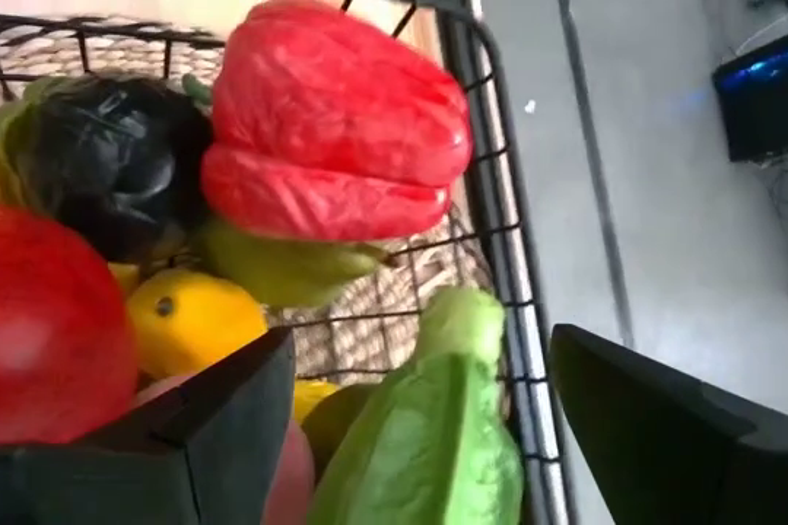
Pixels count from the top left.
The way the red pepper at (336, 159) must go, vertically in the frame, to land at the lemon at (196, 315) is down.
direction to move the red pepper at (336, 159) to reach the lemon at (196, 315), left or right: left
